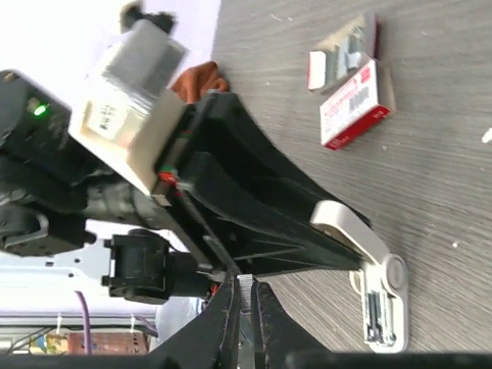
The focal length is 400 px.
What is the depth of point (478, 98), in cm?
22.3
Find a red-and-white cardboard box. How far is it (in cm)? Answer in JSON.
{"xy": [362, 101], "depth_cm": 28.5}
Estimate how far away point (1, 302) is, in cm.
76.1
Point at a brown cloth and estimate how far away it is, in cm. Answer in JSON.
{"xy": [203, 77], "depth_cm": 59.1}
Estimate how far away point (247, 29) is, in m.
0.540
